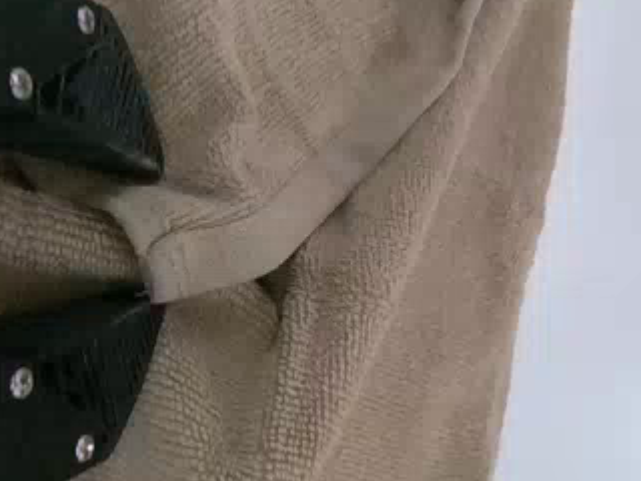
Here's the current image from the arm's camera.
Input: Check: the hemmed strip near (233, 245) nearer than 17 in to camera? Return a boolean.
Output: True
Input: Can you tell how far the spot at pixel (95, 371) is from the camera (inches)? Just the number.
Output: 6.5
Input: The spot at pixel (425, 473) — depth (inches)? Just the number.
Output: 10.6
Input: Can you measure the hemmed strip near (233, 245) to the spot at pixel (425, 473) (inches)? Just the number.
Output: 4.4
